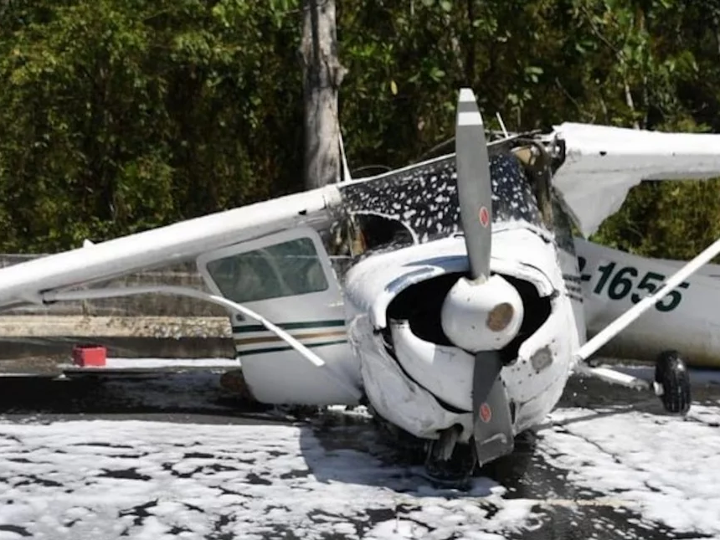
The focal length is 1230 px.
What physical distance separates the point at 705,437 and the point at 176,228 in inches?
164

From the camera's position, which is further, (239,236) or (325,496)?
(239,236)

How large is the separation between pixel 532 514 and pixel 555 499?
0.39 m

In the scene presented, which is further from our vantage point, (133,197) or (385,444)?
(133,197)

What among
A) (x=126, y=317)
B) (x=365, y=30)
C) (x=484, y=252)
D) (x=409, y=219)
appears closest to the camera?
(x=484, y=252)

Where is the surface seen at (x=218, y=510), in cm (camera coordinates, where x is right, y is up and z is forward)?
(-80, -135, 694)

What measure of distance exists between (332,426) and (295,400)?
42cm

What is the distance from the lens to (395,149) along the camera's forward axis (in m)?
18.0

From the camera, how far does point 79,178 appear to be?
59.3 feet

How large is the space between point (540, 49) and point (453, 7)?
4.94 ft

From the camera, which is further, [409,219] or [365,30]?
[365,30]

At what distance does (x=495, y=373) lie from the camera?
22.1 feet

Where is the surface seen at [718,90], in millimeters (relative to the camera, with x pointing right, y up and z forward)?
(6859, 3425, 23492)

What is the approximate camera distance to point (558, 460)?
8.25 metres

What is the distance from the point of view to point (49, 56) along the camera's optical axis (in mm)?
17015

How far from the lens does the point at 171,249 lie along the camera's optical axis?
8.85 m

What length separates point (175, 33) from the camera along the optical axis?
1729cm

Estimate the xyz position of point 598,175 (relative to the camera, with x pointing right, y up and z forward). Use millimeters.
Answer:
(1837, 729, 9478)

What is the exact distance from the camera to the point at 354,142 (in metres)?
17.8

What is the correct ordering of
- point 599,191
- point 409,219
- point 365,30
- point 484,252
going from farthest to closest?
point 365,30 → point 599,191 → point 409,219 → point 484,252

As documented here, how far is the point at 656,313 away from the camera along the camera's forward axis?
36.5 ft

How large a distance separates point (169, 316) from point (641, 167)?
6156 mm

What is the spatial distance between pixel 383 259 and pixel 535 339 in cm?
140
